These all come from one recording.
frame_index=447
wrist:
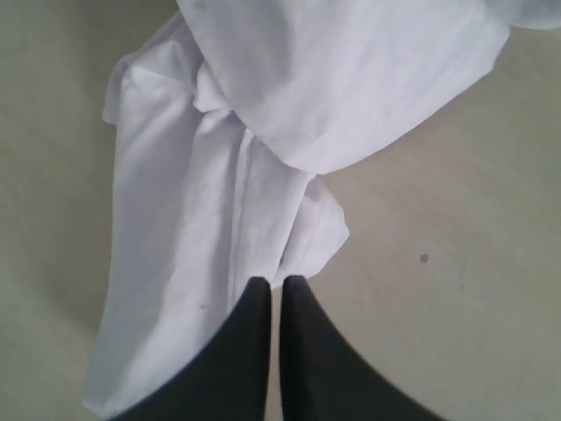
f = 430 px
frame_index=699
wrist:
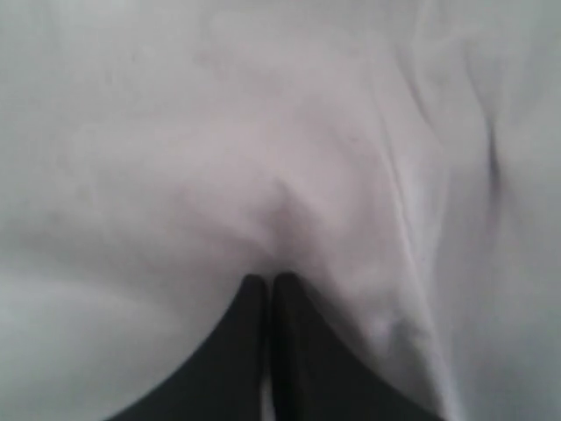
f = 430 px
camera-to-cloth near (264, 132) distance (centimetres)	12.9
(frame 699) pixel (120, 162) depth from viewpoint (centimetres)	12.8
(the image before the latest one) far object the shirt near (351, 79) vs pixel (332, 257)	pixel (332, 257)
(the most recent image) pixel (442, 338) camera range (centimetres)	11.8
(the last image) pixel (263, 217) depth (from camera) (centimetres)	12.4
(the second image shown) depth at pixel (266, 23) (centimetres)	13.5
